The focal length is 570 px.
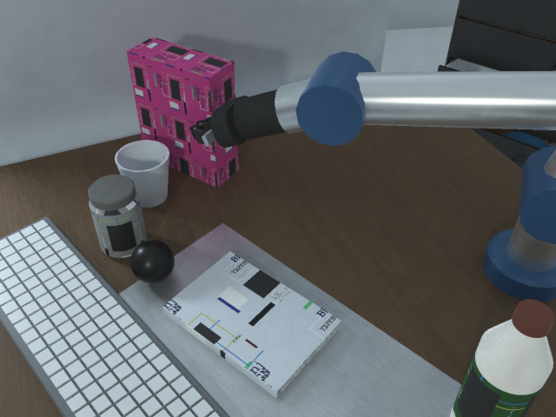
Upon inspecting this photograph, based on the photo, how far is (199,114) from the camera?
810mm

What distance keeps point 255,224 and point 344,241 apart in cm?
13.0

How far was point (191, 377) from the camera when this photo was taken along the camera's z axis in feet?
2.022

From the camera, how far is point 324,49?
1.152m

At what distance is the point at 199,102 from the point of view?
2.611 ft

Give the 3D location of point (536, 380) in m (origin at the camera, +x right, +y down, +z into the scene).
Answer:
(0.219, 0.146, 0.491)

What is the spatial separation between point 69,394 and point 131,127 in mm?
599

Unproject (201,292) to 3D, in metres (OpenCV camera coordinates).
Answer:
(-0.096, 0.106, 0.710)

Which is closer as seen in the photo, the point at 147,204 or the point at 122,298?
the point at 122,298

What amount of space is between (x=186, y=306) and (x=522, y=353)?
380 mm

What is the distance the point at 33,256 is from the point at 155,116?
278 millimetres

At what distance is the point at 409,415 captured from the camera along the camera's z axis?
1.981ft

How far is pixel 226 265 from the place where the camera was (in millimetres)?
745

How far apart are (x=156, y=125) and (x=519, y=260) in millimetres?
551

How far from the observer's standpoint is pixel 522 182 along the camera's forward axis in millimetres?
682

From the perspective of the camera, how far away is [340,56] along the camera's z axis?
0.673 meters

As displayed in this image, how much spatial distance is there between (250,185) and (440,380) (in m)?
0.407

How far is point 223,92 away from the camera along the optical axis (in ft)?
2.629

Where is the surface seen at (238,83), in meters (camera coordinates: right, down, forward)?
(-0.079, -0.247, 1.116)
